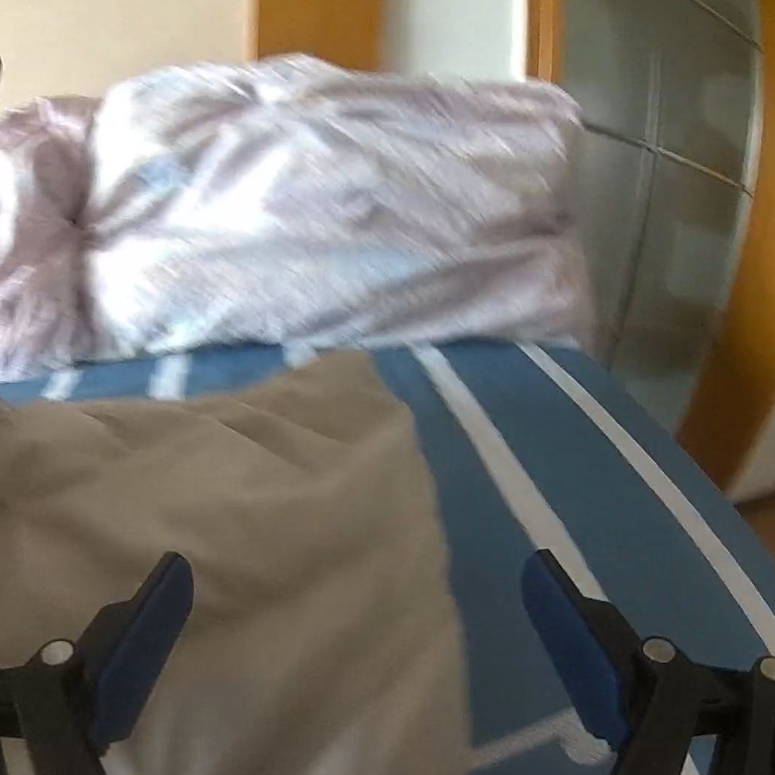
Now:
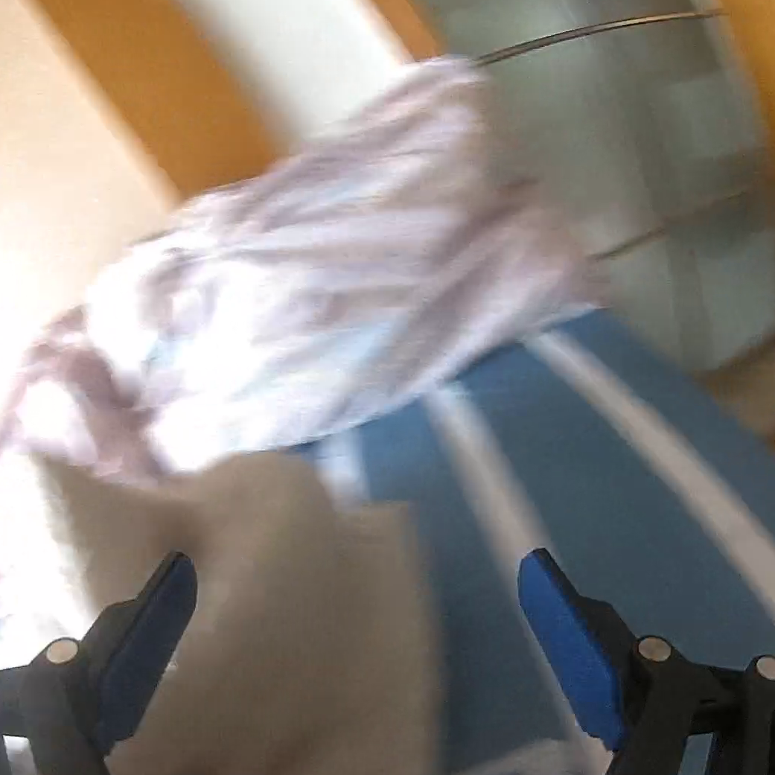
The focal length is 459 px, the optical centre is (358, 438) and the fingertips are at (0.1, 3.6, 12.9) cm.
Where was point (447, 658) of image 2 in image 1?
[466, 634]
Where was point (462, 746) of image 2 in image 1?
[488, 716]
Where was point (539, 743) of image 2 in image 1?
[572, 709]
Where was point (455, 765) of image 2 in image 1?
[483, 736]
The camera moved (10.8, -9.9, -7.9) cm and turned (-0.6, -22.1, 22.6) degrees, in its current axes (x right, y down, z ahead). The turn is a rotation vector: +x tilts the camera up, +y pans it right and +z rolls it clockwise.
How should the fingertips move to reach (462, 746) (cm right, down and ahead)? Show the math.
Same point in image 1: (488, 716)
Lens distortion: large, but it has little effect on this depth
Corrected for the turn = (488, 716) rotated by (0.6, 22.1, -22.6) degrees = (846, 655)
Disparity in x = 846 − 462 = 384 px
Pixels from centre = 846 − 358 = 488 px
Depth = (focal length × move right − pixels from centre × move ahead) / disparity = (459 × 10.8 − 488 × (-7.9)) / 384 = (4957.2 − (-3855.2)) / 384 = 8812.4 / 384 = 22.9 cm
Right of the camera ≈ 6.4 cm
Down from the camera ≈ 18.8 cm
From the fingertips = (right, down, depth) − fingertips = (6.4, 18.8, 22.9) − (0.1, 3.6, 12.9) = (6.3, 15.2, 10.0) cm
Would closing now pinch that exact spot? no
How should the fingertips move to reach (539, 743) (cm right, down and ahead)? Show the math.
Same point in image 1: (572, 709)
Lens distortion: too large to triangulate
Depth ≈ 19.9 cm
Right of the camera ≈ 10.1 cm
Down from the camera ≈ 16.9 cm
From the fingertips = (right, down, depth) − fingertips = (10.1, 16.9, 19.9) − (0.1, 3.6, 12.9) = (10.0, 13.3, 7.0) cm
Would closing now pinch that exact spot? no
